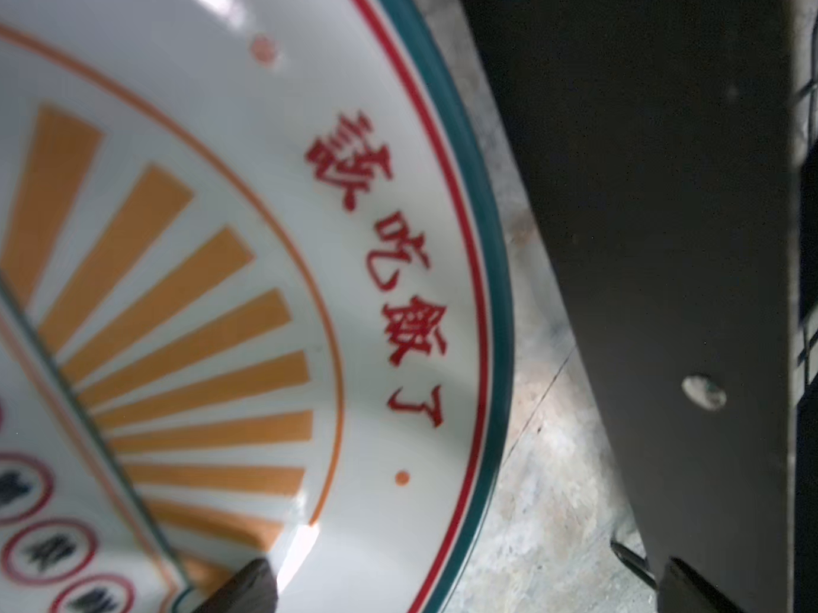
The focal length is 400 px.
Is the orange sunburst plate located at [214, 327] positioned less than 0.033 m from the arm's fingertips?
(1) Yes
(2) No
2

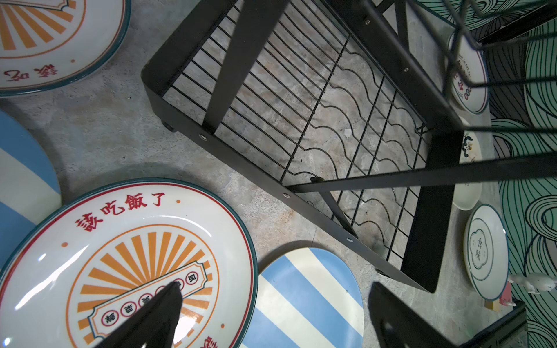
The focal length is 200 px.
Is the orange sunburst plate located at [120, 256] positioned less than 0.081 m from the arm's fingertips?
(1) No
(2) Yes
1

